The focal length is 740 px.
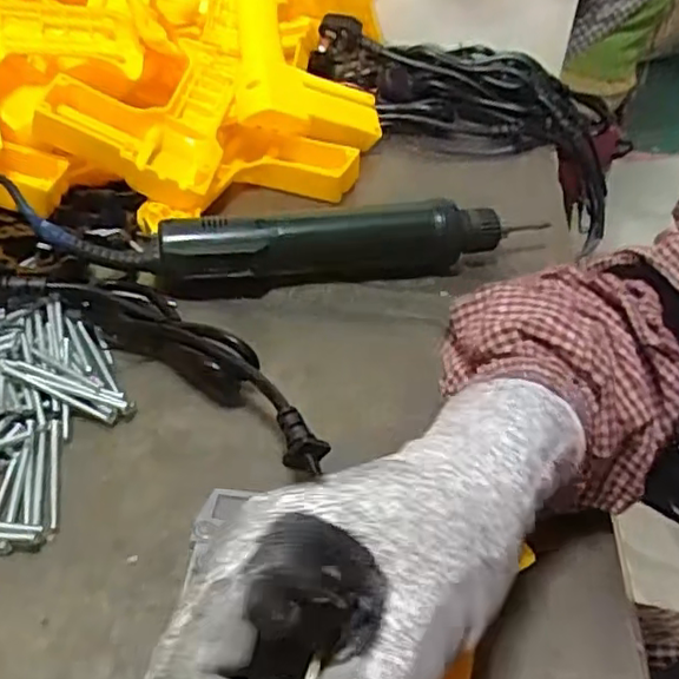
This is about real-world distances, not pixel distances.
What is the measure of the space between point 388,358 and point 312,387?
4.8cm

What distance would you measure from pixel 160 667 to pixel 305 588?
39mm

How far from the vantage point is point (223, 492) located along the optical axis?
0.33 m

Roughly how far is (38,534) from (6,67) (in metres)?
0.34

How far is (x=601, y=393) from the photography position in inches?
10.89

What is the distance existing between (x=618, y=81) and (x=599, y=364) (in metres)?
1.06

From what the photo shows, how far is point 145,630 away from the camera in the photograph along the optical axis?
11.14 inches

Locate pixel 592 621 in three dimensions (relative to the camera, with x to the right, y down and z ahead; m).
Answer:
(0.098, 0.110, 0.290)

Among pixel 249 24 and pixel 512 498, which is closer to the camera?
pixel 512 498

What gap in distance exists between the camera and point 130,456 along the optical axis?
1.136 ft

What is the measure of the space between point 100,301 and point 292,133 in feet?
0.72

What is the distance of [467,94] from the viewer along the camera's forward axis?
633 millimetres

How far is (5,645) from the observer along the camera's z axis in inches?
10.80

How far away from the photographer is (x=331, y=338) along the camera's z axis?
417mm

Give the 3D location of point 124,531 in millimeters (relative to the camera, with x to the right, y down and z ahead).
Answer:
(-94, 84, 318)

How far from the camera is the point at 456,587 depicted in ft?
0.65

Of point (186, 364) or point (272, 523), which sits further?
point (186, 364)

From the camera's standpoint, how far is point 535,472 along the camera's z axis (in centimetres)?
24.2

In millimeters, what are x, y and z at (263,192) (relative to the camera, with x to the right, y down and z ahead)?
(-56, -108, 540)

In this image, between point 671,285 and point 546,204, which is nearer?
point 671,285

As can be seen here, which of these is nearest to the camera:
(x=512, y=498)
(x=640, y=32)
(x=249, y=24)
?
(x=512, y=498)

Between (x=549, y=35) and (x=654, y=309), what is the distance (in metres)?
0.46

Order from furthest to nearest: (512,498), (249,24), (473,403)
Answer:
(249,24) > (473,403) > (512,498)
